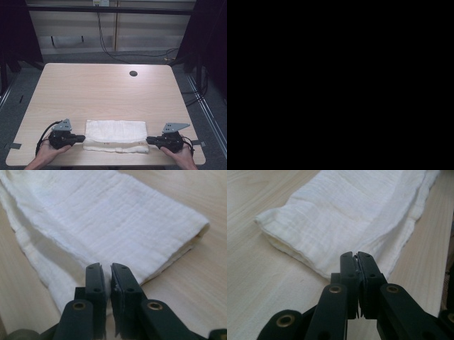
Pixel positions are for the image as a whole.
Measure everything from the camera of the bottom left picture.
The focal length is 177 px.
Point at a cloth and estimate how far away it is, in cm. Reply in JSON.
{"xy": [101, 214], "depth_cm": 18.5}
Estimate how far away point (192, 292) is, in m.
0.131
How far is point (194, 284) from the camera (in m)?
0.134
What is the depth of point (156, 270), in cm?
13.6
